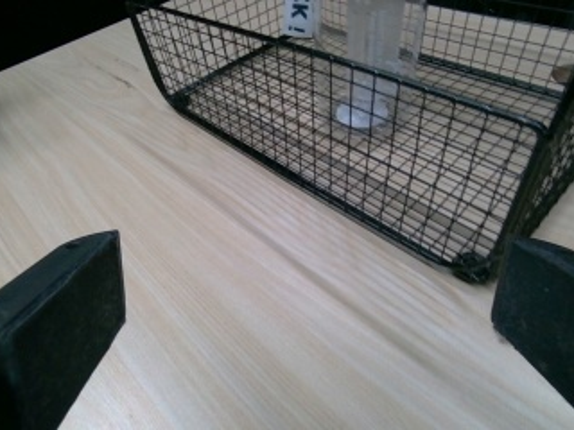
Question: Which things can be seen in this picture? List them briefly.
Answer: Wire basket, clear container, wooden surface, dark gripper fingers

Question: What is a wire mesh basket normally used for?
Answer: Holding and storing items

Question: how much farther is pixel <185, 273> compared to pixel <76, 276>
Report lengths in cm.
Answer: 17.1 centimeters.

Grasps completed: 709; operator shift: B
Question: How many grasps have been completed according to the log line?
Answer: The log line says 709 grasps have been completed.

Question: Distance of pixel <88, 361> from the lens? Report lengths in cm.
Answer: 7.4 centimeters.

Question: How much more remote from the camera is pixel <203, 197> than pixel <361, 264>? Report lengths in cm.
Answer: 5.2 centimeters.

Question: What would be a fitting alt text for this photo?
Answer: A black wire basket holding a clear container sits on a light wooden surface, seen between two dark gripper fingers.

